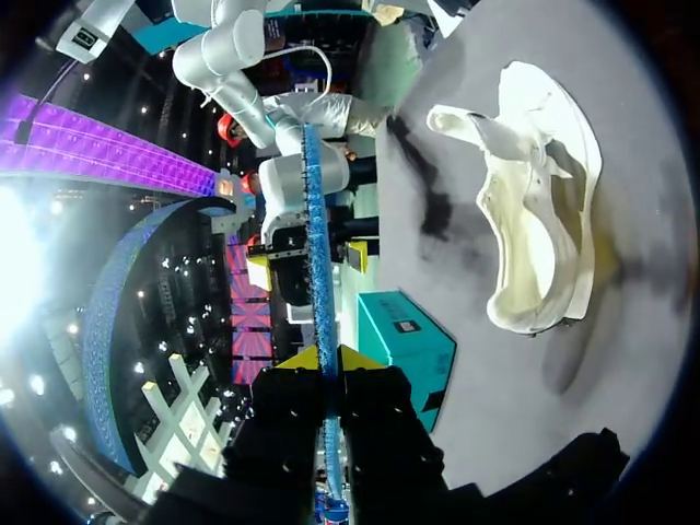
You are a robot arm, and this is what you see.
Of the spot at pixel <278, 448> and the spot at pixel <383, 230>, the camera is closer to the spot at pixel <278, 448>.
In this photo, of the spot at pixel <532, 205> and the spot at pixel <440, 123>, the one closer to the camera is the spot at pixel <532, 205>.
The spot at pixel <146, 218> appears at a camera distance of 3.635 meters.
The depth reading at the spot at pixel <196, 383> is 4.445 meters.
